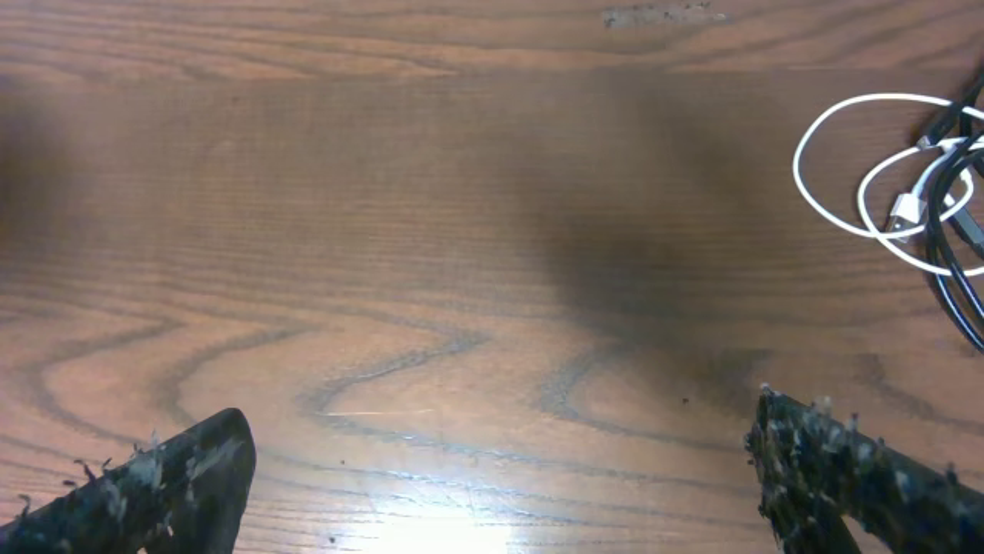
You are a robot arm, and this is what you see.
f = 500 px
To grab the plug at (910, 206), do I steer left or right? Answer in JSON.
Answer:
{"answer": "right"}
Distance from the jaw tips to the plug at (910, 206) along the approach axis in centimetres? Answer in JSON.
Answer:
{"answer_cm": 20.7}
